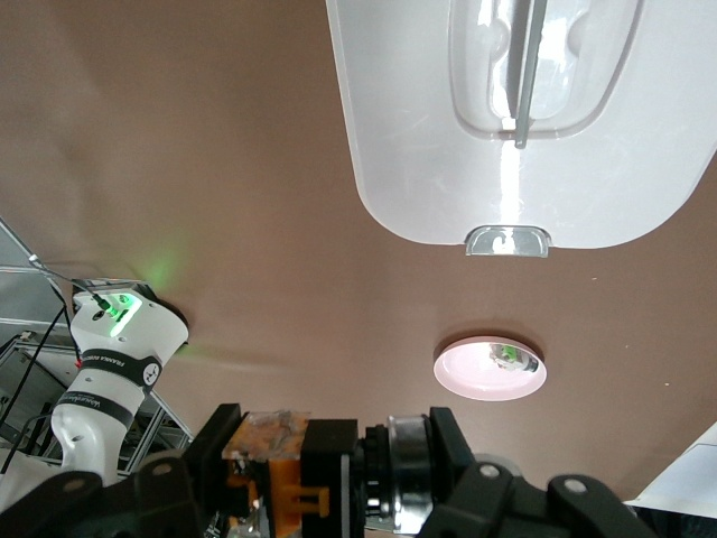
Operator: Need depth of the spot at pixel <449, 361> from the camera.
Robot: ~74.6 cm.
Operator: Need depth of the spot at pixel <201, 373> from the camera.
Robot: ~96.4 cm.
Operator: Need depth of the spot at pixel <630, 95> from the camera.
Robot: ~25.4 cm.
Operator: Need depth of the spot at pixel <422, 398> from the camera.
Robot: ~87.1 cm.
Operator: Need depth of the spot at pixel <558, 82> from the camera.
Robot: ~25.7 cm.
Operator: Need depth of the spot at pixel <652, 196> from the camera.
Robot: ~29.7 cm.
